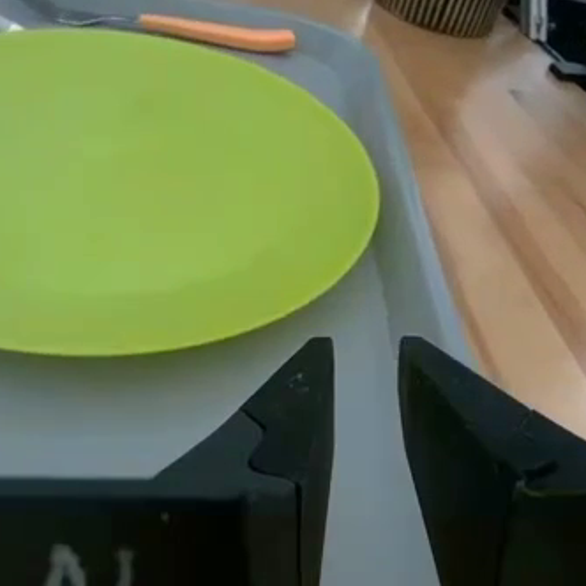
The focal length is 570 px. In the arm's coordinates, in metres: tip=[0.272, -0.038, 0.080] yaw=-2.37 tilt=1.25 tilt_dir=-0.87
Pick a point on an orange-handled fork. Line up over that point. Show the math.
Orange-handled fork: pixel (256, 39)
Spot straight below the gripper: (288, 570)
Error right in the picture: about -0.041 m
Error up in the picture: about 0.332 m
Picture right, in the arm's axes = (cos(yaw), sin(yaw)) = (cos(-2.37), sin(-2.37)) = (-0.717, -0.697)
Picture up, in the arm's axes = (-sin(yaw), cos(yaw)) = (0.697, -0.717)
Move = error right * picture right + error up * picture up = -0.041 * (-0.717, -0.697) + 0.332 * (0.697, -0.717) = (0.261, -0.209) m
Target = tip + move = (0.272, -0.038) + (0.261, -0.209) = (0.533, -0.247) m
Distance to move = sqrt(0.261^2 + (-0.209)^2) = 0.334 m
Lined up before moving (within 0.02 m)? 0.334 >= 0.02, so no
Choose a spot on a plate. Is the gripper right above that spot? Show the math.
Plate: pixel (67, 191)
Spot straight below the gripper: (288, 570)
Error right in the picture: about -0.107 m
Error up in the picture: about 0.146 m
Picture right, in the arm's axes = (cos(yaw), sin(yaw)) = (cos(-2.37), sin(-2.37)) = (-0.717, -0.697)
Picture up, in the arm's axes = (-sin(yaw), cos(yaw)) = (0.697, -0.717)
Move = error right * picture right + error up * picture up = -0.107 * (-0.717, -0.697) + 0.146 * (0.697, -0.717) = (0.178, -0.030) m
Target = tip + move = (0.272, -0.038) + (0.178, -0.030) = (0.450, -0.068) m
Distance to move = sqrt(0.178^2 + (-0.030)^2) = 0.181 m
Lined up (within 0.02 m)? 0.181 >= 0.02, so no
